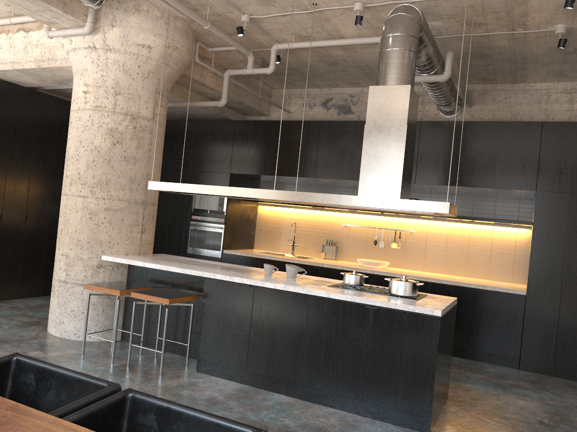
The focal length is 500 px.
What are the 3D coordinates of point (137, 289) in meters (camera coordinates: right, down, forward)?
(-1.49, 0.73, 4.93)

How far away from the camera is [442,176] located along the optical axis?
6.52m

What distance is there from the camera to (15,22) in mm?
5942

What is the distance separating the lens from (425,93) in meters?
7.69

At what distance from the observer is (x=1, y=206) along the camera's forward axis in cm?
685

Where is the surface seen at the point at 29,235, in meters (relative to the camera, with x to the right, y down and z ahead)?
(-3.77, 0.28, 7.27)

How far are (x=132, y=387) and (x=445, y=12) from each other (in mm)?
4651

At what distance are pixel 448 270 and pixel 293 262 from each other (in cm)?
229

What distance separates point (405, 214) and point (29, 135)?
18.1 ft

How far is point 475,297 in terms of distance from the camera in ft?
20.6

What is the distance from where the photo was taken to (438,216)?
711 centimetres

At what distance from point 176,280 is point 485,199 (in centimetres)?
458

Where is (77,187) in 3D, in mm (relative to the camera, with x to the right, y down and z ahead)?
(-2302, -310, 5452)

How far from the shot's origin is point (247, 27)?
6056 millimetres

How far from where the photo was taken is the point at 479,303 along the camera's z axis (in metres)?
6.25

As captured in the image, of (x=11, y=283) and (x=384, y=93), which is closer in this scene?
(x=384, y=93)

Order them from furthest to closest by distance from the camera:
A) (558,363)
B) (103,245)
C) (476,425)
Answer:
(558,363)
(103,245)
(476,425)

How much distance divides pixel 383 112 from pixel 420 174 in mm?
2473

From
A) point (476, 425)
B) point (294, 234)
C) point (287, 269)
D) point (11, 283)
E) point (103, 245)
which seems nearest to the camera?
point (476, 425)

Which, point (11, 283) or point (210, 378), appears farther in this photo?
point (11, 283)

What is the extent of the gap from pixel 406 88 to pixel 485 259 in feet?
12.5

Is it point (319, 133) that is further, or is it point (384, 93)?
point (319, 133)

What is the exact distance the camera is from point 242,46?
6.17 metres
